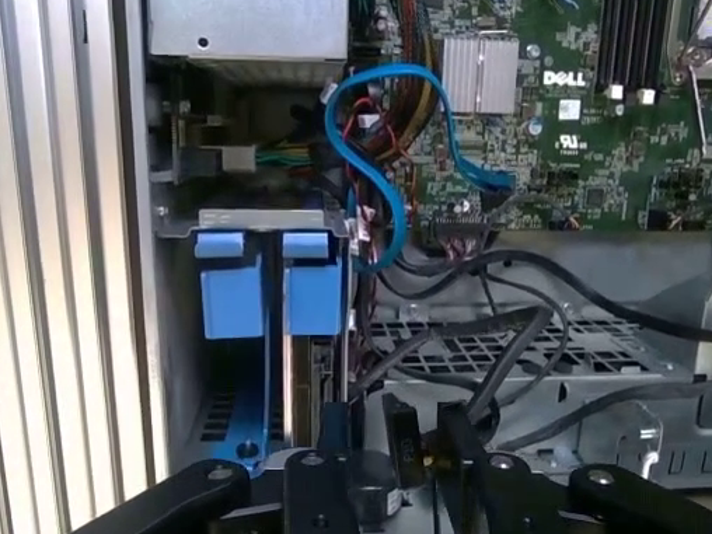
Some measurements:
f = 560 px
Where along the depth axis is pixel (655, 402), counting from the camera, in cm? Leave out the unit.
29.6
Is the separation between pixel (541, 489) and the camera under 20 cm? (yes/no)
Yes
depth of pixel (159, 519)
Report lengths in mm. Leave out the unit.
91
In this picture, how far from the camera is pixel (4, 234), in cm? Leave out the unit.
33.0
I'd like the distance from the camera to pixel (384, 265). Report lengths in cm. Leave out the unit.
24.9
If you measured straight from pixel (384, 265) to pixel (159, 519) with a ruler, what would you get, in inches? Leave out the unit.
6.7
